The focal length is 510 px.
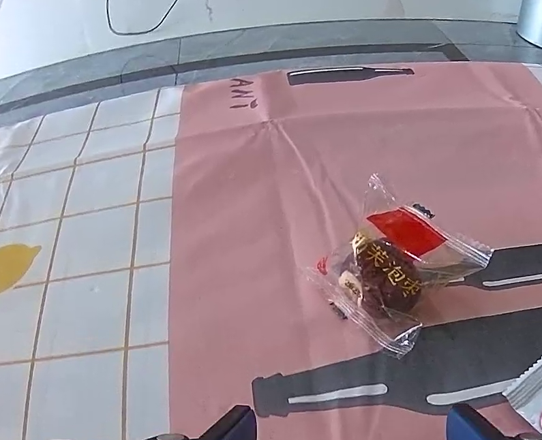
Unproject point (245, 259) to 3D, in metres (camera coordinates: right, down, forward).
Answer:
(-0.013, 0.019, 0.251)

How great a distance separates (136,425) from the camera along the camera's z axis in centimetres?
19.0

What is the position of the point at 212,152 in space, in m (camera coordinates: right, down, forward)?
(-0.037, -0.043, 0.317)

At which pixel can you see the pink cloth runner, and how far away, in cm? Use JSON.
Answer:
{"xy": [418, 146], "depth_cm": 30.9}

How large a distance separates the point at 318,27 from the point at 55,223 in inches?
53.77

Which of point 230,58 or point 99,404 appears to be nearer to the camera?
point 99,404

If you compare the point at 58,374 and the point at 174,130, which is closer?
the point at 58,374

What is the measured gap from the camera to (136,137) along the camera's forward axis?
1.118 ft

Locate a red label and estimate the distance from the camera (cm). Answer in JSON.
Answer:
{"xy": [407, 232], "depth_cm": 19.6}

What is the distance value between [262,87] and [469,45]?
125.4 cm

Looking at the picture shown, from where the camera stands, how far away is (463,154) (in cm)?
30.2

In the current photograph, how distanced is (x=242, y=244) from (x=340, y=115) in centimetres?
13.0

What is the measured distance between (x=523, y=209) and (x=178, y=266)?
0.631 ft

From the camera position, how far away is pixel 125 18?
1.41 m

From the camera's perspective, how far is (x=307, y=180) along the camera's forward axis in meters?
0.29

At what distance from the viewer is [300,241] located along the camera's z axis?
0.26m

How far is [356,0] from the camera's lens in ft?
4.83

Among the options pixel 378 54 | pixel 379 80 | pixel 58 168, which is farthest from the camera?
pixel 378 54

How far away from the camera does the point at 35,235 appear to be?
280mm
